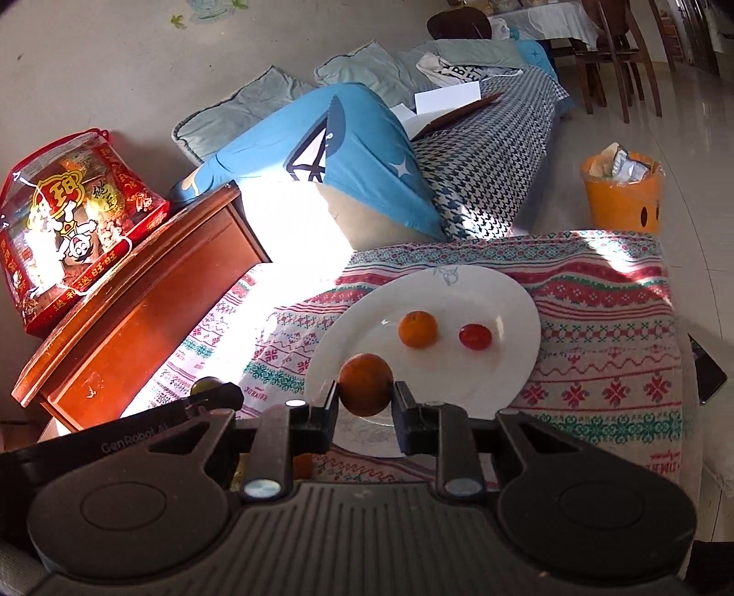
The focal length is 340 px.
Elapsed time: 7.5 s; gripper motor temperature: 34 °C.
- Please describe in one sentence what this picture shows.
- A black gripper holds a round orange fruit above a patterned tablecloth, where a white plate carries a smaller orange fruit and a small red one, with a sofa and a wooden cabinet in the background.
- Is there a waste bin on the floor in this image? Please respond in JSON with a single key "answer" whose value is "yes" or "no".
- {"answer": "yes"}
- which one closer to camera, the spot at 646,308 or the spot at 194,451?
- the spot at 194,451
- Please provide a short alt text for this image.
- A robotic gripper handling fruit over a table in a sunlit living room.
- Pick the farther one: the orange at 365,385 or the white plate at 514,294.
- the white plate
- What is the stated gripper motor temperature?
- 34 °C
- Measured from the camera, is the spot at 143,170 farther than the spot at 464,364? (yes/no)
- yes
